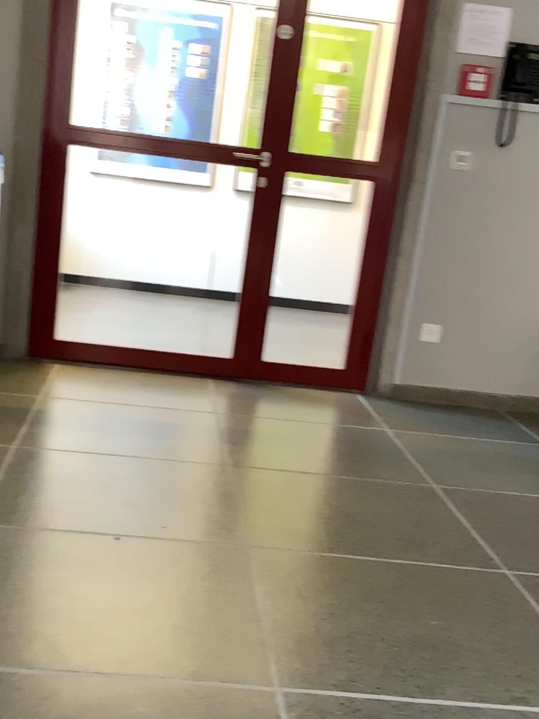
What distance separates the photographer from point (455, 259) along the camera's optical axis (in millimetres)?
4422

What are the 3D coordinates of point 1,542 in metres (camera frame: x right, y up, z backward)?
(-0.67, -0.46, -2.26)

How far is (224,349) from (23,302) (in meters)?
1.00

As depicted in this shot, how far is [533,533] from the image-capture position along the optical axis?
2.87m

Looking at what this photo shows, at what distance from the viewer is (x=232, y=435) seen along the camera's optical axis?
346cm

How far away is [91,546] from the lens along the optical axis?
2.32 meters

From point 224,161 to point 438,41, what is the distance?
1101 mm

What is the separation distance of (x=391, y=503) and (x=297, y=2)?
2402 mm

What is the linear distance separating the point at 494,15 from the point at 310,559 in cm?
287

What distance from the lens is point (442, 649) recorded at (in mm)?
2041

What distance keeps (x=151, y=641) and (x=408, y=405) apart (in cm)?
258

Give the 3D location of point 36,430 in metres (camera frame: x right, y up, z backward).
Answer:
(-0.82, -0.25, -3.18)

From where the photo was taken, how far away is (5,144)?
404cm

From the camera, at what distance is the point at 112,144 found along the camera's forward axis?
13.8 feet

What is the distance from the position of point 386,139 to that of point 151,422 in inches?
70.9

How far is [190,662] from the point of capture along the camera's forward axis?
6.05ft

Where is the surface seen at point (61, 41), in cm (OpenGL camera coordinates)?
(-93, 142, -406)

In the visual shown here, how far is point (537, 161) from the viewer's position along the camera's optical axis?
4.36 meters
